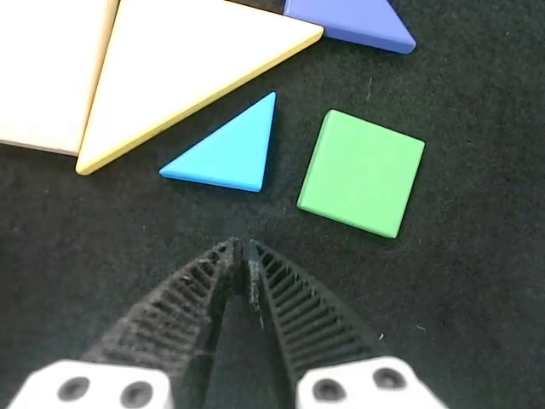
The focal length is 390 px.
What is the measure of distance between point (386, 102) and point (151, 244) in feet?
0.32

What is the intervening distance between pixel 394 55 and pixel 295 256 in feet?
0.27

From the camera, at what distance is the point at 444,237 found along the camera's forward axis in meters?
0.14

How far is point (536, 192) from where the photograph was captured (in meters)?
0.14

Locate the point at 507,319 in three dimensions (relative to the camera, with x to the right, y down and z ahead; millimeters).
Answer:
(87, 44, 141)

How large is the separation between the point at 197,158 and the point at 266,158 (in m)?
0.02

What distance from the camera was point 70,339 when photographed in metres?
0.13

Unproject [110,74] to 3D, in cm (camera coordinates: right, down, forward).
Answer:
(-5.3, -4.1, 13.0)

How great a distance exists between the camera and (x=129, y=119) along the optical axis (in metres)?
0.13

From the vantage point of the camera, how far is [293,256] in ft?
0.45

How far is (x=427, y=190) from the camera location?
0.14 meters

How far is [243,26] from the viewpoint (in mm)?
136

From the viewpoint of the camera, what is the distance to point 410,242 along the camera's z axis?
14.0 cm

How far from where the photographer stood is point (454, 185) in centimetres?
14.3

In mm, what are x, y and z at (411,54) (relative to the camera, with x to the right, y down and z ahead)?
(54, -53, 145)

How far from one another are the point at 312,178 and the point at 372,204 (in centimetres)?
2.2
